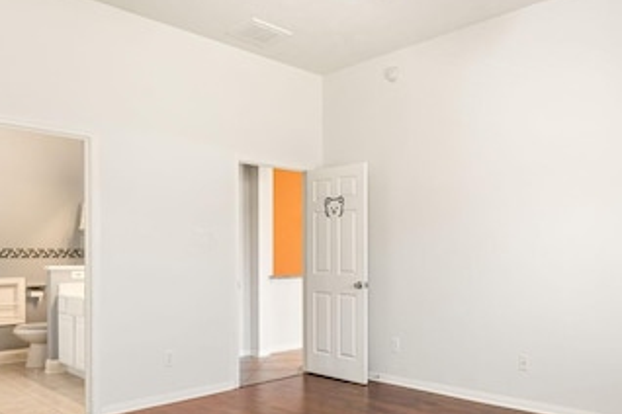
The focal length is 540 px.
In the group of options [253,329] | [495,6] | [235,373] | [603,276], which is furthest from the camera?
[253,329]

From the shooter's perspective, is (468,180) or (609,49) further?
(468,180)

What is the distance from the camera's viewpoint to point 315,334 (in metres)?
5.51

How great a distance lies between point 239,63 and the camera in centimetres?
536

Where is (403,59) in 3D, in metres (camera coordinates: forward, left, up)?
(5.15, -0.90, 1.36)

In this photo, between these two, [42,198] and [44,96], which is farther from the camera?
[42,198]

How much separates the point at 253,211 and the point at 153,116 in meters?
2.39

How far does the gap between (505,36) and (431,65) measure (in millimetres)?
753

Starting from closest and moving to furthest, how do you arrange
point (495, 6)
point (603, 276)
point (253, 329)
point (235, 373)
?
1. point (603, 276)
2. point (495, 6)
3. point (235, 373)
4. point (253, 329)

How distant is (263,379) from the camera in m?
5.36

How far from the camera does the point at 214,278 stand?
501 centimetres

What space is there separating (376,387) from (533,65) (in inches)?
122

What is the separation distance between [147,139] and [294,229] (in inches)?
113

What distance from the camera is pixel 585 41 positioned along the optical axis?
3811mm

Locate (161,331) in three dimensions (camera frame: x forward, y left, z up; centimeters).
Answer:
(468, 119, -105)

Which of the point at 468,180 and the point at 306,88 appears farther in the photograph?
the point at 306,88

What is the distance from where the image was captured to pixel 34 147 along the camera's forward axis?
680 centimetres

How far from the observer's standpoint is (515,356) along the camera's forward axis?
402cm

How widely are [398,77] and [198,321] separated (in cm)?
287

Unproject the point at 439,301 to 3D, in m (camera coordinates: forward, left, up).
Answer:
(4.66, -1.16, -0.85)

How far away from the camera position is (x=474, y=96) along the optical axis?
4.52 meters

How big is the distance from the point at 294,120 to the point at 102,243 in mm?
2249

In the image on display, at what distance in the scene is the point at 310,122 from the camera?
589cm
